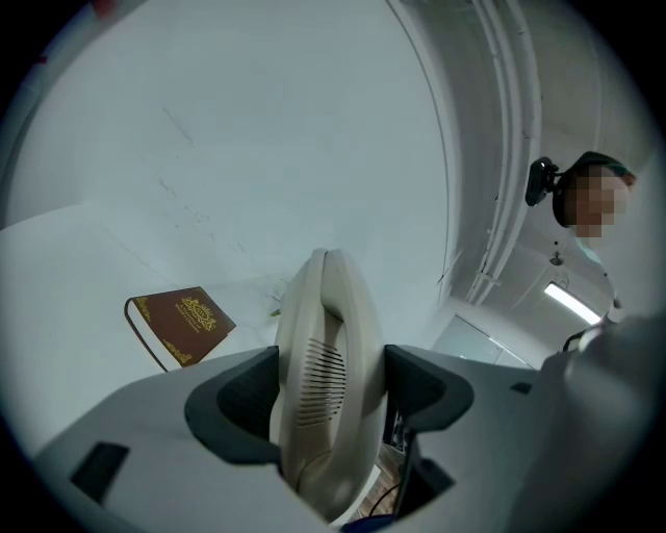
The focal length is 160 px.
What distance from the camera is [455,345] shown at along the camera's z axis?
2.153 metres

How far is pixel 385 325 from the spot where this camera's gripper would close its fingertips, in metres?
1.268

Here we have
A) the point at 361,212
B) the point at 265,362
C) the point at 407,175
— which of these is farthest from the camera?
the point at 407,175

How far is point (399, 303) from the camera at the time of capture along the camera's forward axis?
119.3 cm

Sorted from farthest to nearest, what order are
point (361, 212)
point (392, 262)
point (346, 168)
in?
point (392, 262), point (361, 212), point (346, 168)

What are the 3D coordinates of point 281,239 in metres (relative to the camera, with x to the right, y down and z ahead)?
(-0.153, -0.086, 0.466)

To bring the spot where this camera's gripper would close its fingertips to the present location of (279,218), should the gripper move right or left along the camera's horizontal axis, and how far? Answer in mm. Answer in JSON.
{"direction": "left", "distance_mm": 160}

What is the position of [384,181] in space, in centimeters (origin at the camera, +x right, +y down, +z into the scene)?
(22.3, -36.6, 59.8)

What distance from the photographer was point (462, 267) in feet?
7.768

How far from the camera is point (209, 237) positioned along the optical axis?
34.7 cm

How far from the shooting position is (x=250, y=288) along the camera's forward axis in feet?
1.537

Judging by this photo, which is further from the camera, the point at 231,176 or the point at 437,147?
the point at 437,147

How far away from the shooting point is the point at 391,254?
2.758 ft

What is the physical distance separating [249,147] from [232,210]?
0.168 metres

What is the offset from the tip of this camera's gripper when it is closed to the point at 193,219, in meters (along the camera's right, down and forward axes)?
(-0.349, -0.174, 0.195)

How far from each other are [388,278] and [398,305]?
0.409 metres

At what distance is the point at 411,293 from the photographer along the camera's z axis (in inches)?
50.10

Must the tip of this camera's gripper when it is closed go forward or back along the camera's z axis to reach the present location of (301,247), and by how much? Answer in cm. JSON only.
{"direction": "forward", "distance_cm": 40.4}

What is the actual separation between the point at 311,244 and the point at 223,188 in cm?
31.2

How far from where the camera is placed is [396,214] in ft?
2.396

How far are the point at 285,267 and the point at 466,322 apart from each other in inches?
128.49

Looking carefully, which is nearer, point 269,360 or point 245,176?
point 269,360

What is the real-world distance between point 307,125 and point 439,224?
1182 millimetres

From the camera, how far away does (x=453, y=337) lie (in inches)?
87.93

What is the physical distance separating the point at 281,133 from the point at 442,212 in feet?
4.063

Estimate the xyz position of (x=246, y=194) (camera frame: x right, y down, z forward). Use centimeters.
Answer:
(-22.1, -19.2, 35.7)

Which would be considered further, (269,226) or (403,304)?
(403,304)
